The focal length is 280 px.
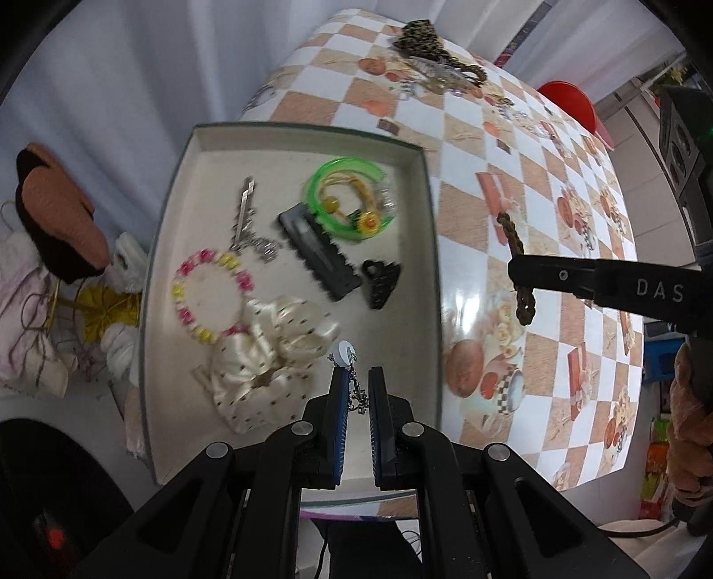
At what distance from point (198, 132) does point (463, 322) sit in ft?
0.959

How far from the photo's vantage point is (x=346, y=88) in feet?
0.888

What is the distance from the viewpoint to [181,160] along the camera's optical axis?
17.3cm

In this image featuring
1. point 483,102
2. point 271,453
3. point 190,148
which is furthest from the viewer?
point 483,102

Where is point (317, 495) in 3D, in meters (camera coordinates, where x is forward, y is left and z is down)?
(0.157, 0.029, 0.147)

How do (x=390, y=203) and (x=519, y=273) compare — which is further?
(x=390, y=203)

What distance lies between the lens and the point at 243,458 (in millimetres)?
66

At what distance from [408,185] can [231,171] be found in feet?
0.541

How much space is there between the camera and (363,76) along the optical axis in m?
0.283

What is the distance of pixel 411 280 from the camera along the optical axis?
228 mm

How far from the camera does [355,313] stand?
210mm

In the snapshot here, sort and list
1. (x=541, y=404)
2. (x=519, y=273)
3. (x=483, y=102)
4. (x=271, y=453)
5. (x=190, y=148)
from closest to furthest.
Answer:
(x=271, y=453) → (x=519, y=273) → (x=190, y=148) → (x=541, y=404) → (x=483, y=102)

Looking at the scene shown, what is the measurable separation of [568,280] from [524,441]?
0.717 feet

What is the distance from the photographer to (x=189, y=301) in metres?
0.183

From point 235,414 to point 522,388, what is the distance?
266 millimetres

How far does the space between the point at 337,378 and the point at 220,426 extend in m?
0.129

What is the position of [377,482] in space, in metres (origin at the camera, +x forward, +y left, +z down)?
(0.064, -0.006, 0.054)

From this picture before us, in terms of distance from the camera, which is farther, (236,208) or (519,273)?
(236,208)

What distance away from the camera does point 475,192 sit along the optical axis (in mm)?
276

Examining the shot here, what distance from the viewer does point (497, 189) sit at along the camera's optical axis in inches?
11.28

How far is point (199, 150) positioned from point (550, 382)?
437 mm

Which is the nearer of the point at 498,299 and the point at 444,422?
the point at 444,422

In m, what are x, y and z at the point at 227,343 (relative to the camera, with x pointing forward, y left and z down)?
(0.159, 0.082, 0.034)
